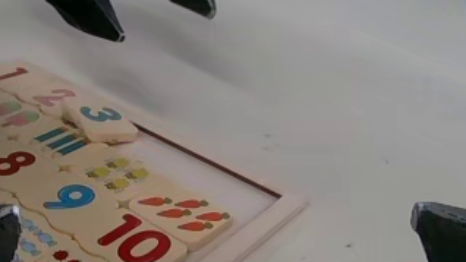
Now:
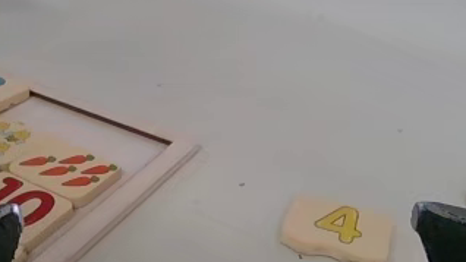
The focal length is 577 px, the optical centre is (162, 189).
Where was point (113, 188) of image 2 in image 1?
[225, 235]
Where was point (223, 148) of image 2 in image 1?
[330, 207]
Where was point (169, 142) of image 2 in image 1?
[278, 196]
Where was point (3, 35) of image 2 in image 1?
[121, 72]
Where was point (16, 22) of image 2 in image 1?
[133, 60]
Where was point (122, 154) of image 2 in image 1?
[234, 203]
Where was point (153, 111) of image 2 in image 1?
[262, 162]
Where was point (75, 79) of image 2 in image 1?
[188, 122]
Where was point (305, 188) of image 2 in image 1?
[412, 257]
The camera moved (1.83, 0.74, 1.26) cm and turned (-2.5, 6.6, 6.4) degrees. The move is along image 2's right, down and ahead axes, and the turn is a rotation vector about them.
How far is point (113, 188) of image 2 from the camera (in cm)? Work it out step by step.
Match in image 1: (225, 235)
Lens distortion: small
Corrected for the turn = (225, 235) rotated by (2.5, -6.6, -6.4) degrees = (162, 206)
Shift in x = 162 − 113 = 49 px
Pixels from centre = 162 − 162 = 0 px
Depth = (focal length × move right − pixels from centre × move ahead) / shift = (577 × 1.83 − 0 × 1.26) / 49 = (1055.91 − 0) / 49 = 1055.91 / 49 = 21.5 cm
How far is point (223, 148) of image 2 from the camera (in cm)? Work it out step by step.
Match in image 1: (330, 207)
Lens distortion: small
Corrected for the turn = (330, 207) rotated by (2.5, -6.6, -6.4) degrees = (260, 167)
Shift in x = 260 − 223 = 37 px
Pixels from centre = 260 − 162 = 98 px
Depth = (focal length × move right − pixels from centre × move ahead) / shift = (577 × 1.83 − 98 × 1.26) / 37 = (1055.91 − 123.48) / 37 = 932.43 / 37 = 25.2 cm
